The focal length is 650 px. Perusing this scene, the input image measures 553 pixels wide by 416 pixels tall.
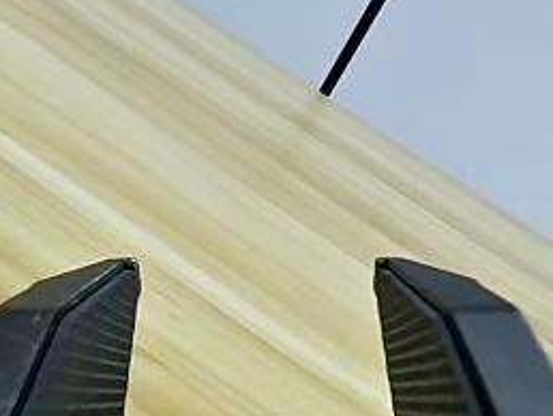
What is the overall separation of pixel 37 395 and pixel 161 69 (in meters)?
0.532

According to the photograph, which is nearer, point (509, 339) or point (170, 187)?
point (509, 339)

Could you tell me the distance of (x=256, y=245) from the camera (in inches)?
14.55

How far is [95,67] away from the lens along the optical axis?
0.482 m

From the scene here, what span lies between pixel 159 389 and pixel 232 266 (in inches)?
4.27

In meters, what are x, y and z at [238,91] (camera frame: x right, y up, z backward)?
(-0.037, 0.114, -0.639)

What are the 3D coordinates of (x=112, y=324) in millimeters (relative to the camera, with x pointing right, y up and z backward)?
(-22, -16, -87)

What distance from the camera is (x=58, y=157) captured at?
13.28 inches

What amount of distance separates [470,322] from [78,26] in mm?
541

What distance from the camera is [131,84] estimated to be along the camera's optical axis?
49.2 cm

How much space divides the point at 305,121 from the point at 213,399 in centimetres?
45.7

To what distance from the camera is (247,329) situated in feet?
0.959

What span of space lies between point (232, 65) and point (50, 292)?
0.635 metres

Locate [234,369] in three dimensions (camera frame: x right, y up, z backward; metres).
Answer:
(-0.017, -0.066, -0.263)

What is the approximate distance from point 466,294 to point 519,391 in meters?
0.016

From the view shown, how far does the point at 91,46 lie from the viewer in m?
0.524

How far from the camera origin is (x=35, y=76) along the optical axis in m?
0.412

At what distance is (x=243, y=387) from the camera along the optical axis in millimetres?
257

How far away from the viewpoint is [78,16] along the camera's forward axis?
22.66 inches
